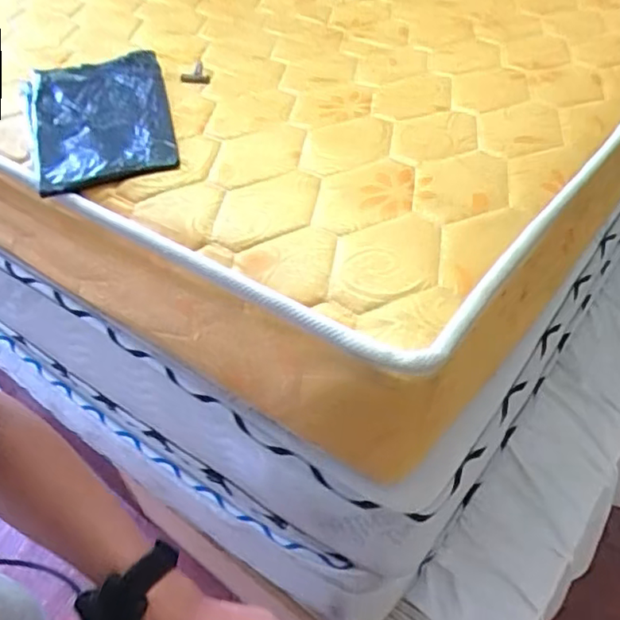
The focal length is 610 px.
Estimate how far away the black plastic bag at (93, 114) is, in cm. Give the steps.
Opposite edges: (31, 136), (170, 109)
Real span: about 19.0 cm
Span in pixels = sqrt((170 - 31)^2 + (136 - 109)^2) = 142 px
Depth = focal length * real span / span in pixels = 610 * 19.0 / 142 = 81.6 cm
